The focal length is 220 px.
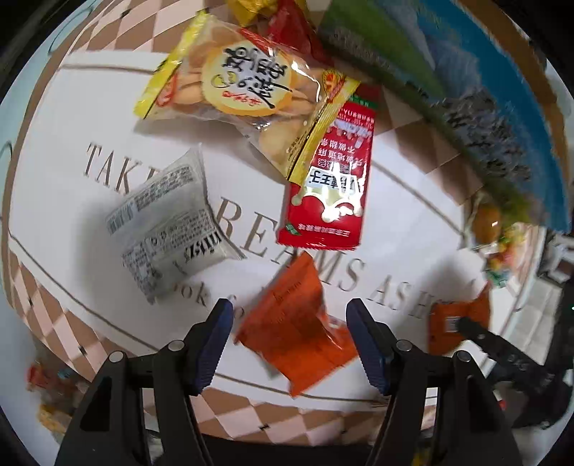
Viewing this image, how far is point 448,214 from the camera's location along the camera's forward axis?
0.484ft

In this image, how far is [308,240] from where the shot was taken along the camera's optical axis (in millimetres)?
137

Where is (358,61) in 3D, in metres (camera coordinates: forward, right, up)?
(0.118, 0.052, 0.136)

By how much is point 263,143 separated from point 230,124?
24mm

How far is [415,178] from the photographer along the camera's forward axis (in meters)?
0.140

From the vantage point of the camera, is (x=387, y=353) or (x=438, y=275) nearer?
(x=387, y=353)

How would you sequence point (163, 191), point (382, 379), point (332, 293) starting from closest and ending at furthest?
point (382, 379), point (163, 191), point (332, 293)

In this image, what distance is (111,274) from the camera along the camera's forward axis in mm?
119

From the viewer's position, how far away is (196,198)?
0.121 m

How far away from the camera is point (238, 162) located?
0.402 feet

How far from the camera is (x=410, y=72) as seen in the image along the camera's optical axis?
0.106m

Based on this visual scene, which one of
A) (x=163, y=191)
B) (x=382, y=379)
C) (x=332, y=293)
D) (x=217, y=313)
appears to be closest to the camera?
(x=382, y=379)

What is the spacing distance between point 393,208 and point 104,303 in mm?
227

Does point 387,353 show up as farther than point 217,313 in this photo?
No

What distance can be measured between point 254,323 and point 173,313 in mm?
57

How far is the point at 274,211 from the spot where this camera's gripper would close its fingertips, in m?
0.054

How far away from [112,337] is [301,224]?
17.9cm

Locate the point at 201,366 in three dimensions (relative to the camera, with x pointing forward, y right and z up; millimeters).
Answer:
(63, -30, -42)

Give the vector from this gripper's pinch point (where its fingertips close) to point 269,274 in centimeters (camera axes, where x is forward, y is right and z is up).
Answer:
(0.6, -1.2, 1.5)

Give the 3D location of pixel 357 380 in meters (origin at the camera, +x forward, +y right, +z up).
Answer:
(0.164, 0.062, -0.125)

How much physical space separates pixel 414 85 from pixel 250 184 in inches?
5.80

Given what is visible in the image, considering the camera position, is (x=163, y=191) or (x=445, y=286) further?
(x=445, y=286)

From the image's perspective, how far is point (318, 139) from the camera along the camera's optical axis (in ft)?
0.413

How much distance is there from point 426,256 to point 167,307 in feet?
0.641

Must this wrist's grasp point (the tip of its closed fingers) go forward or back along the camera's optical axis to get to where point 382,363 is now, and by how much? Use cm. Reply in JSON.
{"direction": "back", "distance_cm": 6.4}

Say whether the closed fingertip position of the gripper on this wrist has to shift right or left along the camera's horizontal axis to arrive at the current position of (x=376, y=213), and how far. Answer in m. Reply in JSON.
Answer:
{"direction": "right", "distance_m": 0.060}

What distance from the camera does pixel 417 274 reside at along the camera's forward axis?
15.1 cm
